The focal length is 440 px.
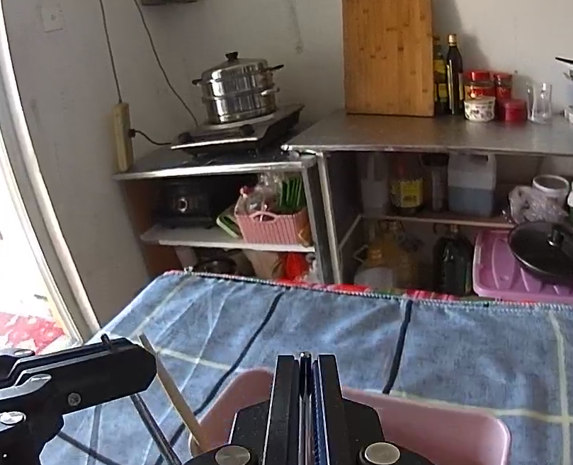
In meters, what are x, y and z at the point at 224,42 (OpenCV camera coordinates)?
(-0.244, -0.747, 1.590)

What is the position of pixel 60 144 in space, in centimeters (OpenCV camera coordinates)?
(-71.5, -28.6, 123.2)

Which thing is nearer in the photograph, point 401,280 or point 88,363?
point 88,363

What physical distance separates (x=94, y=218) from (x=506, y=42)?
1.479 meters

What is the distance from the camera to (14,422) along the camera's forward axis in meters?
0.092

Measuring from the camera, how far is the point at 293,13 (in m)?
1.445

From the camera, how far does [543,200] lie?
3.940ft

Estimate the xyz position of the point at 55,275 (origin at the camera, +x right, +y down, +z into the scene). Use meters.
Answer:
(-0.789, 0.137, 1.337)

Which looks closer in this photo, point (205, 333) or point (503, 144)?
point (205, 333)

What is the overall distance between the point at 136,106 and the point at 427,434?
1.534 metres

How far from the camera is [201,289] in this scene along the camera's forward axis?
0.594 m

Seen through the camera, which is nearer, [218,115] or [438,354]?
[438,354]

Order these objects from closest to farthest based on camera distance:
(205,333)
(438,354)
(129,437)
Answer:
(129,437)
(438,354)
(205,333)

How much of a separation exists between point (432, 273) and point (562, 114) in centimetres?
75.9

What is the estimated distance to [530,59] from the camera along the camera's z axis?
1.175m

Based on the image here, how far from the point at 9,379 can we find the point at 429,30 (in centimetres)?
141.8

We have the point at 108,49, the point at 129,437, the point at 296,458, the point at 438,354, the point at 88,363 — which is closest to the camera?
the point at 296,458

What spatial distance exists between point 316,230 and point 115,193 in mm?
722

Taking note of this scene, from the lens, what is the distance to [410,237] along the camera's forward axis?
154.5 centimetres

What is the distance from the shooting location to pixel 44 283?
1.376m

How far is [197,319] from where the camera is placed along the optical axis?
52.9 centimetres

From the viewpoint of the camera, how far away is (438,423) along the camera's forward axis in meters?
0.189

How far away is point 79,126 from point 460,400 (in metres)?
1.348
